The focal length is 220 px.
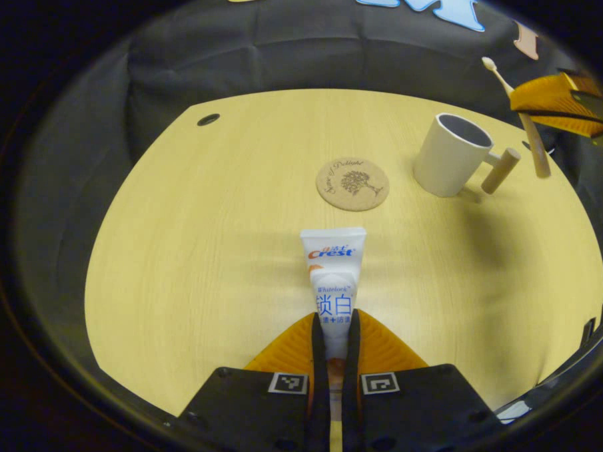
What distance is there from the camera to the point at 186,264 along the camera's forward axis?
0.728 feet

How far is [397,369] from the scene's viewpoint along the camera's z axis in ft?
0.211

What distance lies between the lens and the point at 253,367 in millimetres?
72

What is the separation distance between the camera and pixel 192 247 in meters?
0.232

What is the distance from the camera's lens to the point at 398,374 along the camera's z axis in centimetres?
5.4
